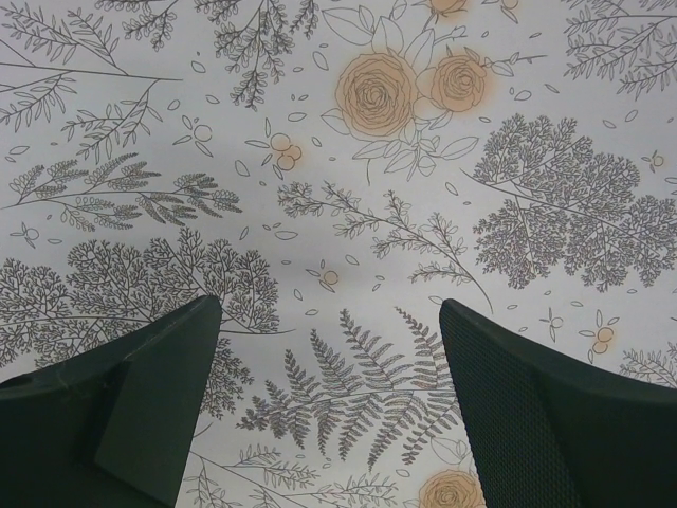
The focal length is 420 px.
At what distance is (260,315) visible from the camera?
218mm

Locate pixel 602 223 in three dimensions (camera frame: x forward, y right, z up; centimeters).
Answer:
(22.2, 14.7, 1.8)

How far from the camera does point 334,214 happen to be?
209 mm

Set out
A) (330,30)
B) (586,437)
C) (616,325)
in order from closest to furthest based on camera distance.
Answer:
(586,437) < (330,30) < (616,325)

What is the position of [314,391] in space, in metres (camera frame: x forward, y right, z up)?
(0.229, -0.009, -0.074)

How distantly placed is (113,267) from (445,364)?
184 mm

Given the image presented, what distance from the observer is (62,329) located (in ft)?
0.692

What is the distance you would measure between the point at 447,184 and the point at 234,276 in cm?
11.8

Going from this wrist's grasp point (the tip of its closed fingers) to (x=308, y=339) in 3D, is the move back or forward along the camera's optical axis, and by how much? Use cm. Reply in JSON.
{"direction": "forward", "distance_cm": 7.3}

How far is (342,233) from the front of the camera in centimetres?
21.2

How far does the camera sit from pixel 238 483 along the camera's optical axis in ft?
0.782

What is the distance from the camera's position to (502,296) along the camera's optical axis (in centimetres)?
22.6

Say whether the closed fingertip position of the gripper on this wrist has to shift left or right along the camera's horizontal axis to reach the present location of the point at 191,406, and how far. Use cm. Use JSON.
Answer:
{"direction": "left", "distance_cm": 4.0}

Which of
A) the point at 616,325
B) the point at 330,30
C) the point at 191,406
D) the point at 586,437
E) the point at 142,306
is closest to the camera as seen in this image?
the point at 586,437

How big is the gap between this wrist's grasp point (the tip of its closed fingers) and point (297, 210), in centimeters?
7.3

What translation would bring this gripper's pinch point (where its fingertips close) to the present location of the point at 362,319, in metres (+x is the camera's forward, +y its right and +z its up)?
(0.073, 0.019, -0.015)

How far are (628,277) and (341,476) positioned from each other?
0.200m

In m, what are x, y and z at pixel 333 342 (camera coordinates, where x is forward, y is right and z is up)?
(0.224, 0.002, -0.046)

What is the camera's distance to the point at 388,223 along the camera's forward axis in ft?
0.697

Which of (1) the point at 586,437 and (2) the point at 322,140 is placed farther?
(2) the point at 322,140

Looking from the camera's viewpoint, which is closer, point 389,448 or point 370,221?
point 370,221

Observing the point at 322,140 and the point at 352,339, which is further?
the point at 352,339

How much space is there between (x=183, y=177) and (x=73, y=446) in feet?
0.498

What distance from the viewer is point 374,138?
20.3 centimetres

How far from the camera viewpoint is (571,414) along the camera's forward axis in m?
0.067

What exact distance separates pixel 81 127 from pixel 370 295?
0.162 m

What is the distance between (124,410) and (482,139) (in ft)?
0.634
